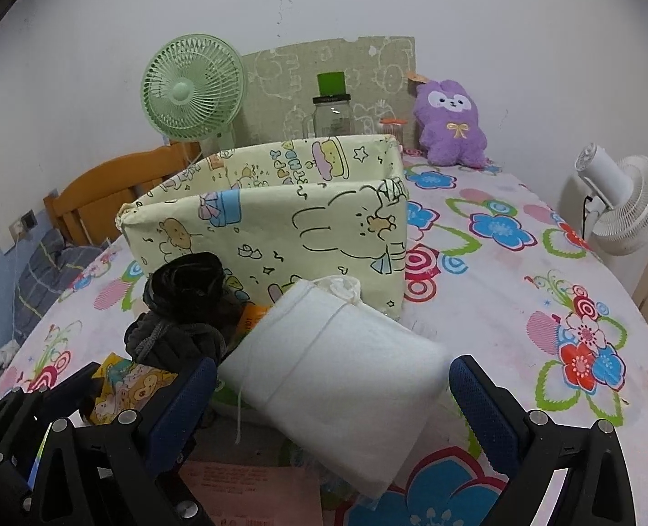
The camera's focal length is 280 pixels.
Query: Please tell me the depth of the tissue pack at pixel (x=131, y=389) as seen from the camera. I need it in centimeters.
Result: 10.2cm
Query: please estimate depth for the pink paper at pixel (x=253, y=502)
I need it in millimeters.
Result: 87mm
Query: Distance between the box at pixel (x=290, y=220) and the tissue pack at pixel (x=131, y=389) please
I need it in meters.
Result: 0.118m
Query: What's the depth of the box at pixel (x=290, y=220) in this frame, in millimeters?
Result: 139mm
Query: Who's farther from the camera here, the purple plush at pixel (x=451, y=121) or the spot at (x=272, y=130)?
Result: The spot at (x=272, y=130)
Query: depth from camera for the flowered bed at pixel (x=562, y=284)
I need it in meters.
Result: 0.178m
